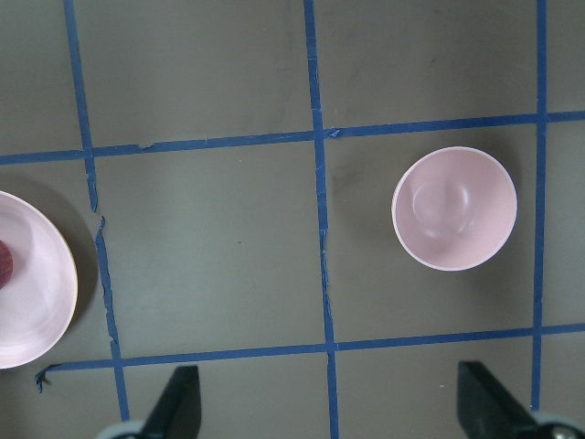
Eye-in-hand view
Prompt: My fingers vs the bowl at (453,200): how far apart, left to right? Answer in cm.
Response: 15.5 right

Prompt: how much up/down does the arm need to go, in the tool frame, to face the bowl at (453,200) straight on
Answer in cm.
Response: 4.8 up

